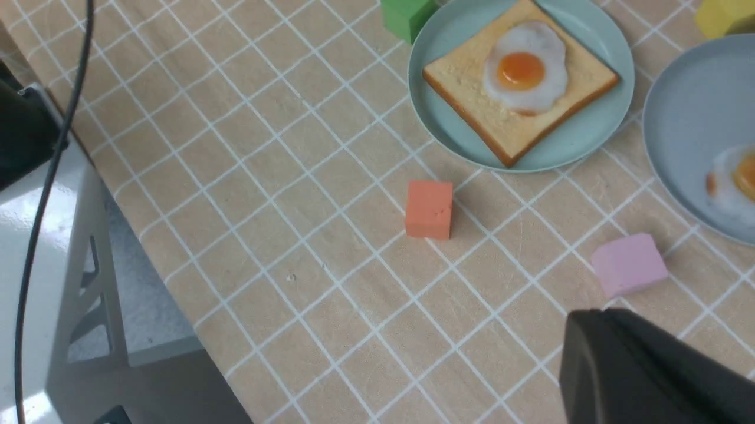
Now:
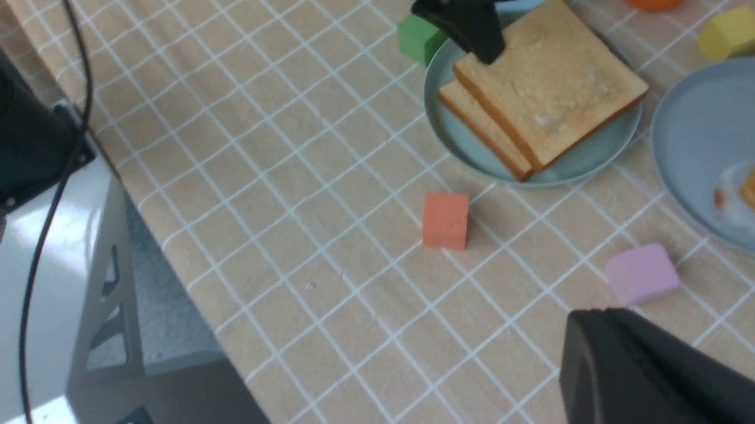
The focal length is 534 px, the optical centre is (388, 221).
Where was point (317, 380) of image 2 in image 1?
[298, 374]
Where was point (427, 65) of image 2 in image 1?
[412, 42]
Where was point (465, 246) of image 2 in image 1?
[449, 236]
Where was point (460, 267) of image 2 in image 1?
[445, 258]
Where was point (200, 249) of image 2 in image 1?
[177, 240]
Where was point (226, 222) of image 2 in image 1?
[204, 212]
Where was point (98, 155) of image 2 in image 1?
[71, 142]
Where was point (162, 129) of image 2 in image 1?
[137, 114]
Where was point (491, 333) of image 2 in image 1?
[475, 325]
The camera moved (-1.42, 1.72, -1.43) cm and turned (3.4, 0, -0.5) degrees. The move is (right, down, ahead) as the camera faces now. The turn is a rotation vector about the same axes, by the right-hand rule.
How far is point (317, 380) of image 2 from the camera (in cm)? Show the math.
Match in image 1: (298, 374)
Lens distortion: small
Corrected for the turn = (298, 374) rotated by (-3.4, 0, 0.5) degrees = (295, 408)
Parallax in y = 408 - 380 = 28 px
Pixels from centre = 408 - 221 = 187 px
Depth = (focal length × move down - pixels from centre × move ahead) / parallax = (534 × 1.72 - 187 × (-1.43)) / 28 = (918.48 - (-267.41)) / 28 = 1185.89 / 28 = 42.4 cm
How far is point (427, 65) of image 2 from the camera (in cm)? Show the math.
Match in image 1: (412, 42)
Lens distortion: small
Corrected for the turn = (412, 42) rotated by (-3.4, 0, 0.5) degrees = (413, 77)
Parallax in x = 413 - 427 = -14 px
Pixels from centre = 413 - 388 = 25 px
Depth = (focal length × move right - pixels from centre × move ahead) / parallax = (534 × (-1.42) - 25 × (-1.43)) / (-14) = (-758.28 - (-35.75)) / (-14) = -722.53 / (-14) = 51.6 cm
